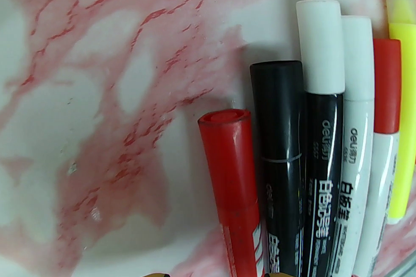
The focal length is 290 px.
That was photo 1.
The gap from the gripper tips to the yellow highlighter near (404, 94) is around 10.9 cm.
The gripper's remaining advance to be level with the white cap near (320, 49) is 2.5 cm.
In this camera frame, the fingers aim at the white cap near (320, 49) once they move up.
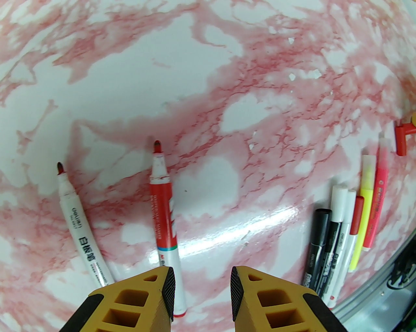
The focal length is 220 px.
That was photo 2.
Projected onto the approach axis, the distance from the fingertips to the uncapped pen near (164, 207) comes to 4.8 cm.
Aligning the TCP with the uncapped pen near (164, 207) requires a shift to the left.
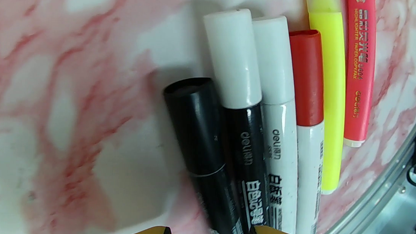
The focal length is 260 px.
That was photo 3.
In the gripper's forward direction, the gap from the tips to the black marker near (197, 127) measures 0.9 cm.
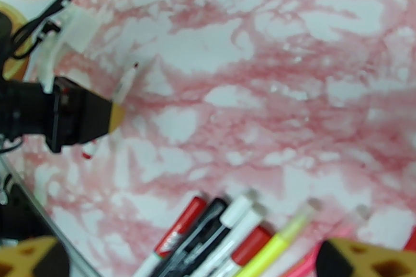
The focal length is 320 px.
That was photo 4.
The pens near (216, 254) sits 19.5 cm from the gripper's fingertips.
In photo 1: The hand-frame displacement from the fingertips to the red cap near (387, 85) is 7.3 cm to the right, 6.0 cm up and 3.0 cm forward.
